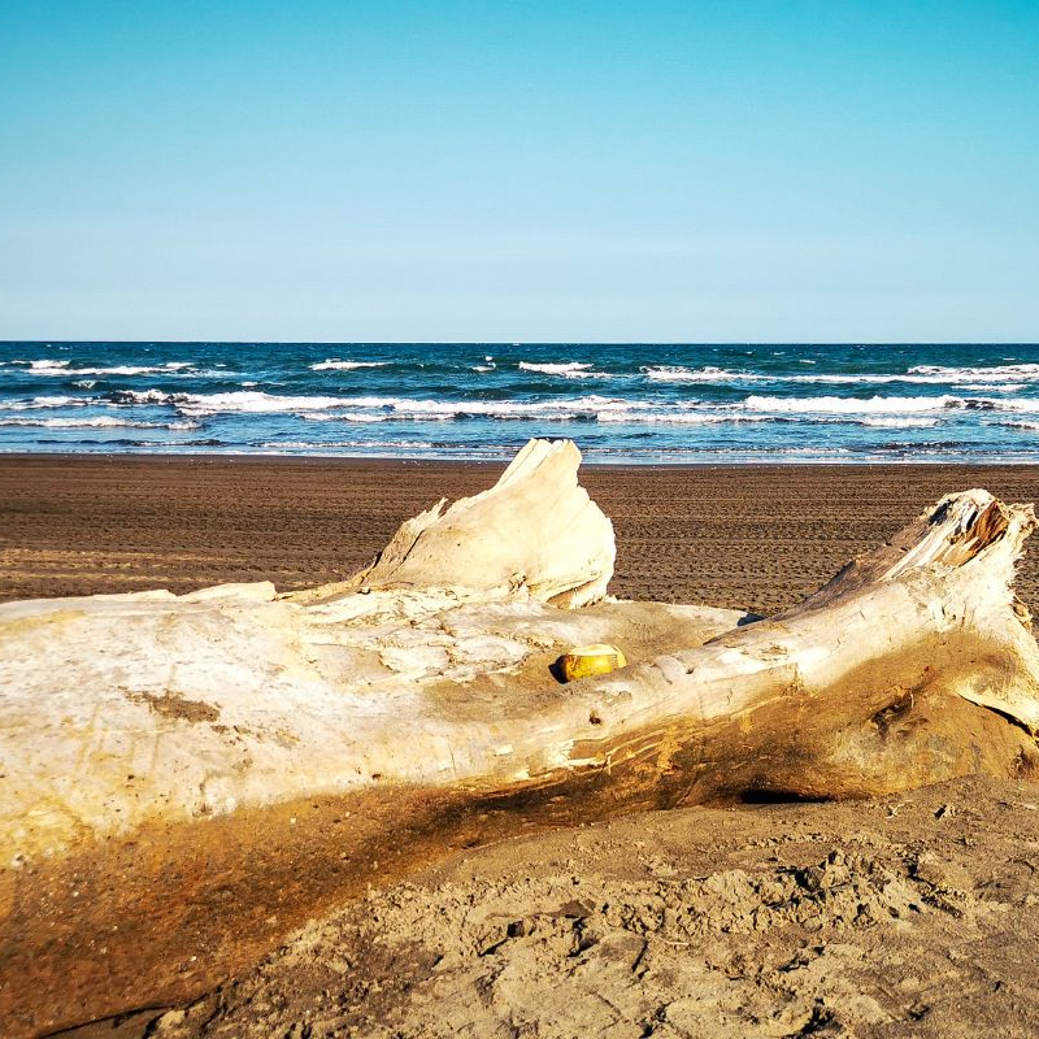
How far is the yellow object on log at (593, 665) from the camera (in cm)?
365.2
